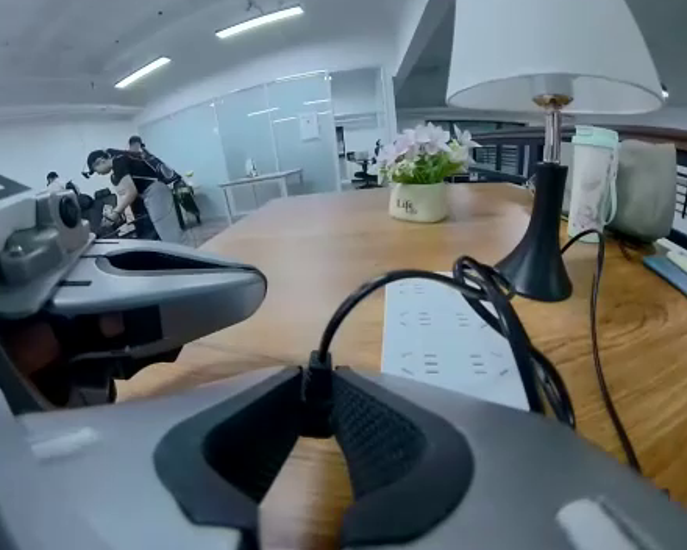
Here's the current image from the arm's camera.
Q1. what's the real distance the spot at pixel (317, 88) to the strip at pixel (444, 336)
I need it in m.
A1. 4.33

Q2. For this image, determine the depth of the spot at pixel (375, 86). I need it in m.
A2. 3.39

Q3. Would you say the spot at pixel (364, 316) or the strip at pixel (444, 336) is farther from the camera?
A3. spot at pixel (364, 316)

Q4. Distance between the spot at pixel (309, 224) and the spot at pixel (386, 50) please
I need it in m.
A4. 4.18

